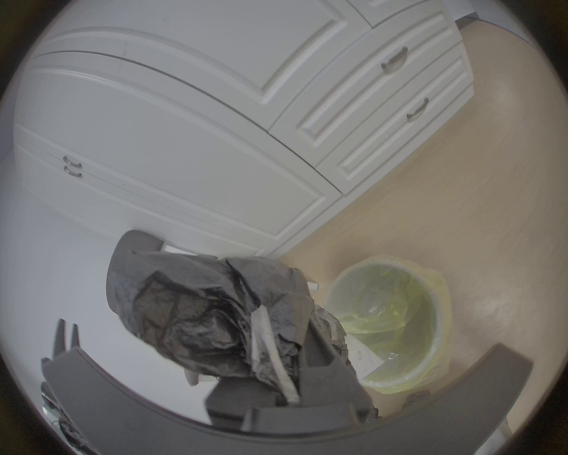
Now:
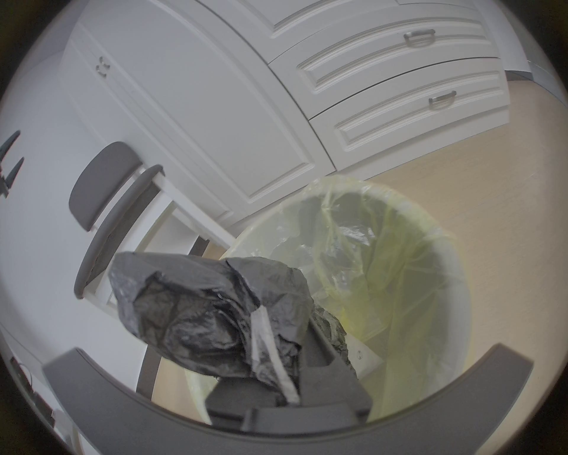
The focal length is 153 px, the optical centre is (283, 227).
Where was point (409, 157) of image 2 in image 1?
[397, 163]
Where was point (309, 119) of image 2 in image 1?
[315, 167]
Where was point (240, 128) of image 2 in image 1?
[257, 190]
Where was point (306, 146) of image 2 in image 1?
[316, 186]
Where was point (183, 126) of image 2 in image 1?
[199, 201]
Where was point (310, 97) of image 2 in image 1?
[312, 150]
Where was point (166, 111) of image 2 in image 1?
[174, 193]
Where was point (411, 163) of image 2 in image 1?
[400, 168]
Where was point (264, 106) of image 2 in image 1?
[274, 168]
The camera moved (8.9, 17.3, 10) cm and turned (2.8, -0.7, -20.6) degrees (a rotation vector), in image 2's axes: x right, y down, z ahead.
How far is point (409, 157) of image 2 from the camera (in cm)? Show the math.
In image 1: (397, 163)
Lens distortion: too large to triangulate
Depth by eye ≈ 38.0 cm
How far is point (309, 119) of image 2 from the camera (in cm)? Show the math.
In image 1: (315, 167)
Lens distortion: too large to triangulate
Depth by eye ≈ 36.2 cm
